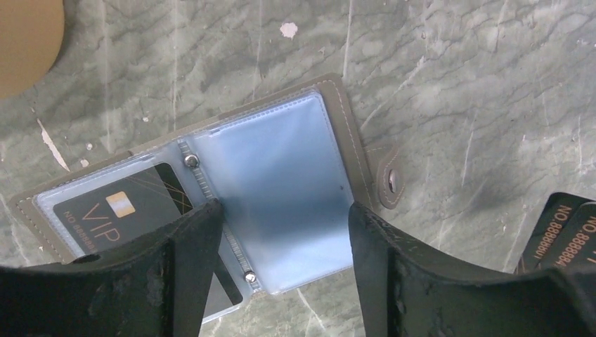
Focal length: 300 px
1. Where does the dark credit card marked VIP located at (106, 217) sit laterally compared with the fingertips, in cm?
8.7cm left
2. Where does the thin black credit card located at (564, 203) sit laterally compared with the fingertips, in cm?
8.1cm right
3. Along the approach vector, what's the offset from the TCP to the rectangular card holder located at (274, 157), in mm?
14mm
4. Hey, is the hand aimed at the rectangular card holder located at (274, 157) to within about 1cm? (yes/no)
no
